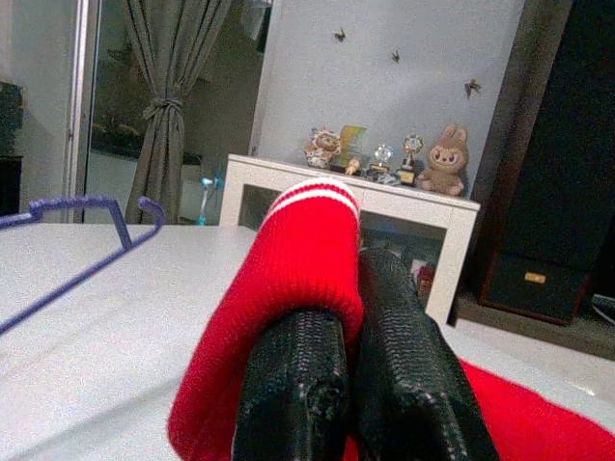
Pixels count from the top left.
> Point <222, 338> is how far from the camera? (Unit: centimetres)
6.7 centimetres
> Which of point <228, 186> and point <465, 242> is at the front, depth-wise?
point <465, 242>
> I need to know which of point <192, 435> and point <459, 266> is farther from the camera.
point <459, 266>
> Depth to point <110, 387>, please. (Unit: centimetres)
34.1 centimetres
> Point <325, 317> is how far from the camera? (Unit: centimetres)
6.3 centimetres
